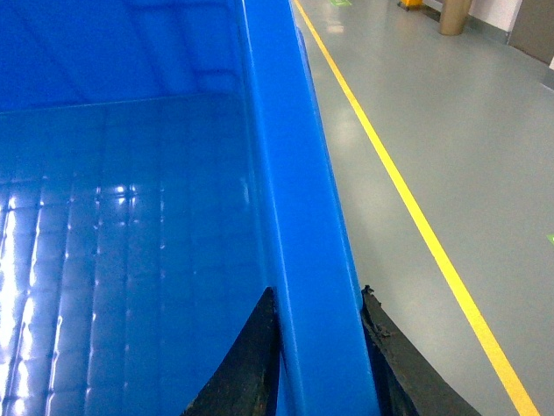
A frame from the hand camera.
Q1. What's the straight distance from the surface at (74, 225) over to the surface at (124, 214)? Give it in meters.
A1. 0.034

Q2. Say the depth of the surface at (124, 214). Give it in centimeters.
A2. 24.8

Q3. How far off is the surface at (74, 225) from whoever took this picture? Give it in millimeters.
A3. 246

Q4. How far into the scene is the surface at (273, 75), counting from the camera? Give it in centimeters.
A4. 9.2

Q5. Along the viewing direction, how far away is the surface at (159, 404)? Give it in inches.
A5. 7.9

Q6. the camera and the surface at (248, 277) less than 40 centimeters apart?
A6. Yes

